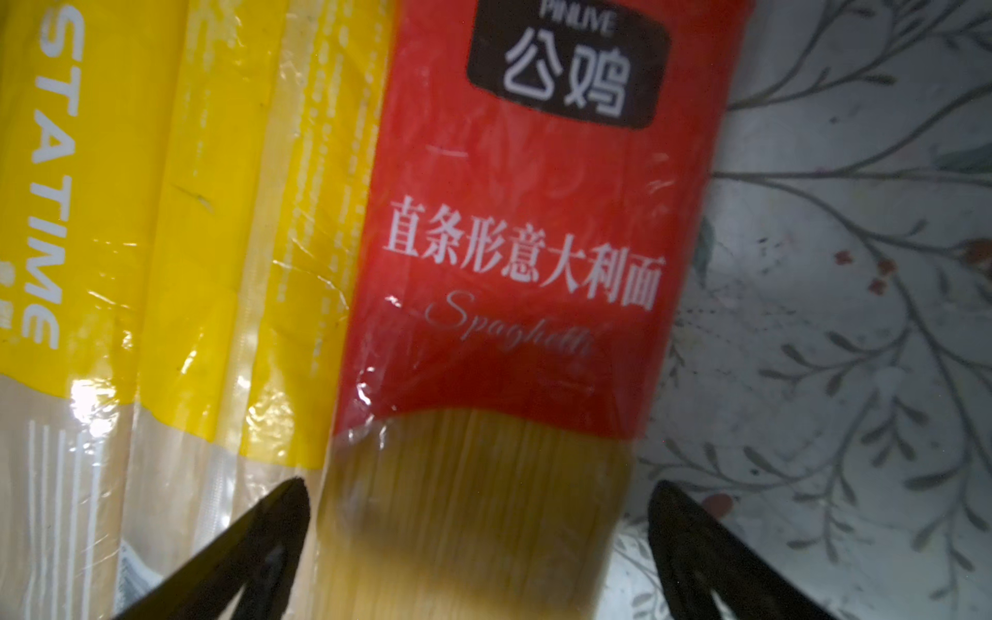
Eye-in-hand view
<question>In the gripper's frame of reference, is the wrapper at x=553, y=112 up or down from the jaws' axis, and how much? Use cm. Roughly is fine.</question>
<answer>up by 9 cm</answer>
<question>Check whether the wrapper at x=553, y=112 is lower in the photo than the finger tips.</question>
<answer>no</answer>
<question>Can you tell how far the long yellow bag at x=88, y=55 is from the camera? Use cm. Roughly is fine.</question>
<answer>around 10 cm</answer>
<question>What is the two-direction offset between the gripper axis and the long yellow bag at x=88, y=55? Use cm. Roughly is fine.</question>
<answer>left by 11 cm and up by 10 cm</answer>
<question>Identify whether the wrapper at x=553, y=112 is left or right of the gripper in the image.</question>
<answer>right</answer>
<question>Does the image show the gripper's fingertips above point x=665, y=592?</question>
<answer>yes</answer>
